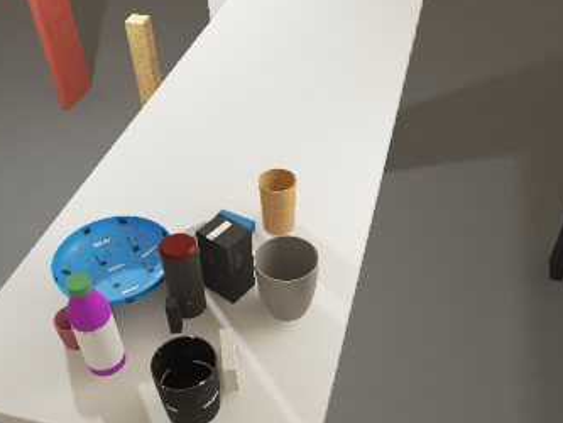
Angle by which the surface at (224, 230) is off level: 0 degrees
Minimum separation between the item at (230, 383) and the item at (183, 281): 7.4 cm
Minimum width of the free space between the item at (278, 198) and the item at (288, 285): 10.6 cm
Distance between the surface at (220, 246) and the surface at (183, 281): 7.2 cm
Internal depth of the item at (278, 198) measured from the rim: 9.7 cm
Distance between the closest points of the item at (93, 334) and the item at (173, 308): 7.0 cm
